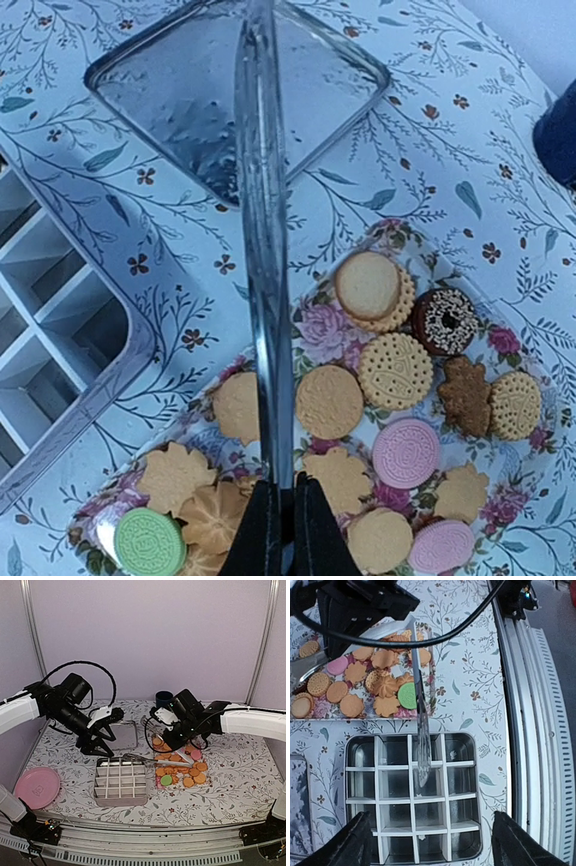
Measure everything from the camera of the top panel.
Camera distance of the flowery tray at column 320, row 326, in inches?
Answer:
9.7 inches.
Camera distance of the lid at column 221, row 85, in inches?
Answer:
11.0 inches.
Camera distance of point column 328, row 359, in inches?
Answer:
9.5 inches.
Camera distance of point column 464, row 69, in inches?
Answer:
12.9 inches.
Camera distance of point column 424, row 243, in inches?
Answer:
10.1 inches.
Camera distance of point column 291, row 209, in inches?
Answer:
10.5 inches.
